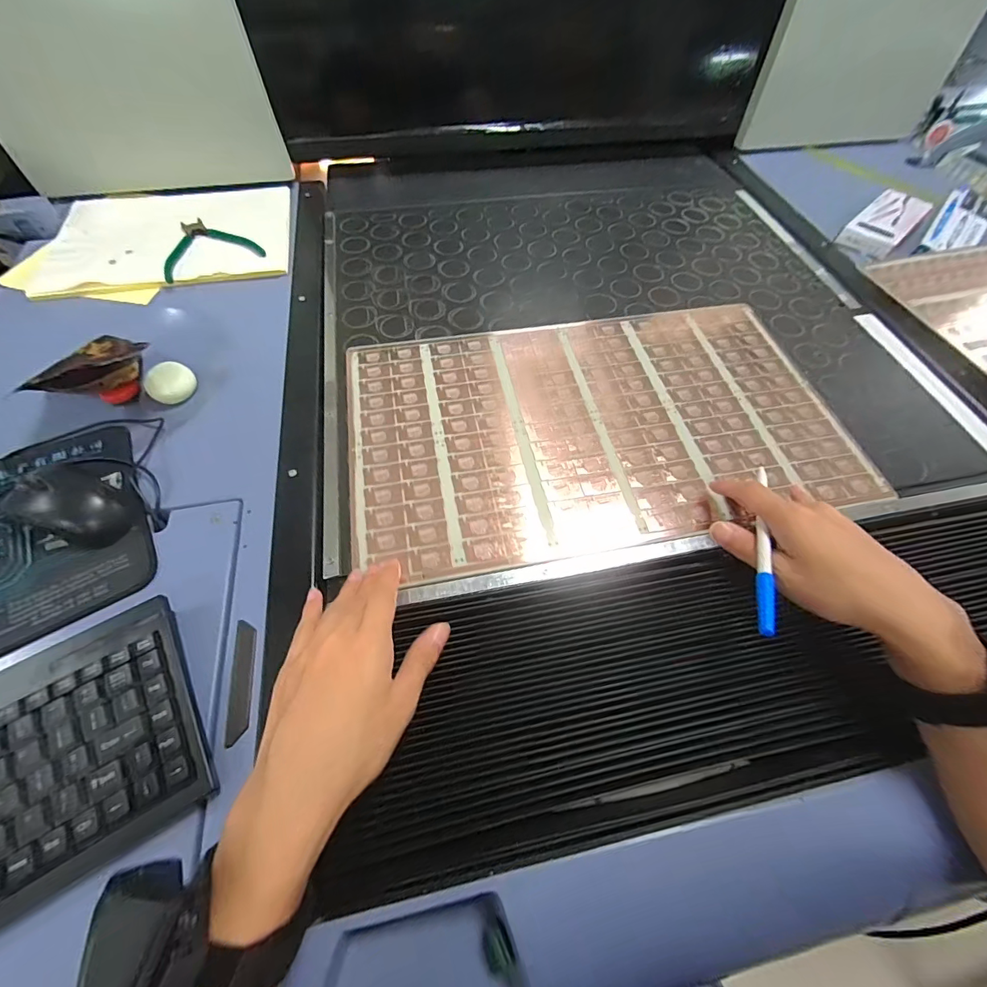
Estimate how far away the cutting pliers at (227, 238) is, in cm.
59.2
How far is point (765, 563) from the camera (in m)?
0.329
